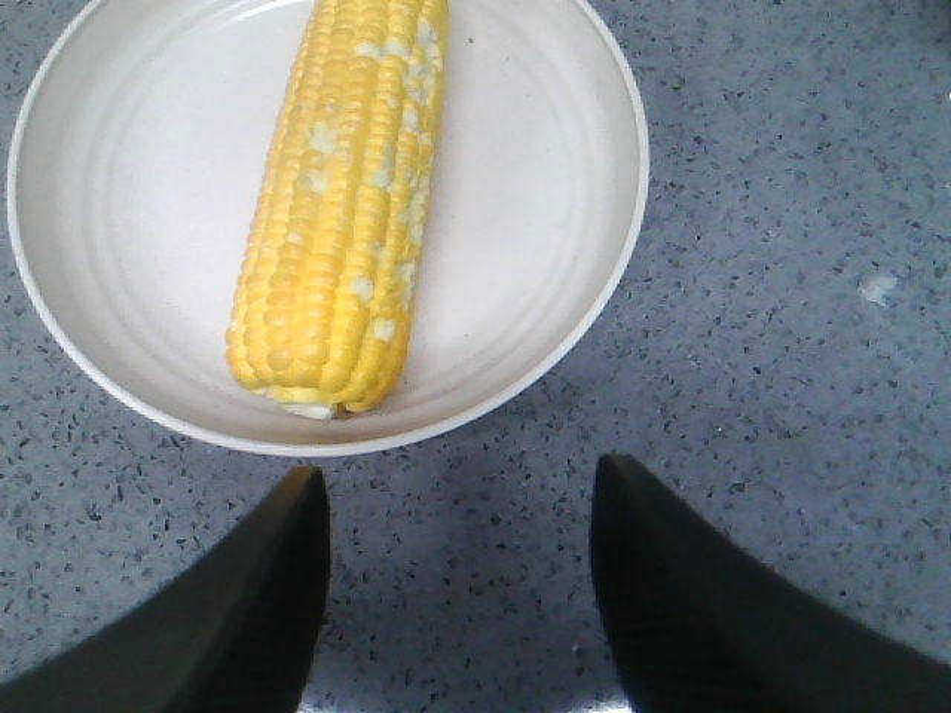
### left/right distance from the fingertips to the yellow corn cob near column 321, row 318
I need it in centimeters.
3.3 cm to the left.

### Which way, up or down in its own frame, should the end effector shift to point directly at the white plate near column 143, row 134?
Up.

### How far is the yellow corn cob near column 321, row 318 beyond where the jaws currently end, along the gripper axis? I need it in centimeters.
Approx. 6.7 cm.

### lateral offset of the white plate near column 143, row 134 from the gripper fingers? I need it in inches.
4.0 in to the left.

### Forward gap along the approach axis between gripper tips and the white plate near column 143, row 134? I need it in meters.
Approx. 0.153 m.

